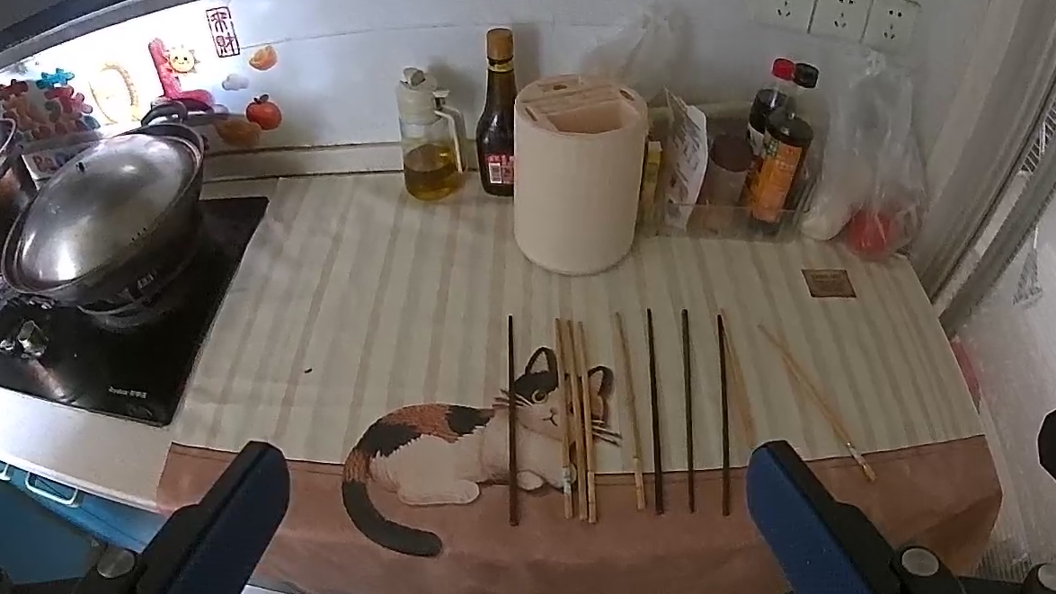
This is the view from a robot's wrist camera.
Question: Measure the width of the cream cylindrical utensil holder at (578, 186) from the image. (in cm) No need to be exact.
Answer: roughly 14 centimeters

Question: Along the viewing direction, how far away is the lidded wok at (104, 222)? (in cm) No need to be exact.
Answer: roughly 53 centimeters

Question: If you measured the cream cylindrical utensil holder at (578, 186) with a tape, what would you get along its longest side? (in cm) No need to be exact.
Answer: roughly 24 centimeters

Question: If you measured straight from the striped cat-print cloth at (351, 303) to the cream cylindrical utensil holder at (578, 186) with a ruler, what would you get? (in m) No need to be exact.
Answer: roughly 0.31 meters

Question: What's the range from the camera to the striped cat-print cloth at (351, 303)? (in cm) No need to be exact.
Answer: roughly 65 centimeters

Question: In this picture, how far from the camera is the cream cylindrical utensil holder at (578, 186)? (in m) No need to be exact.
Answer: roughly 0.58 meters

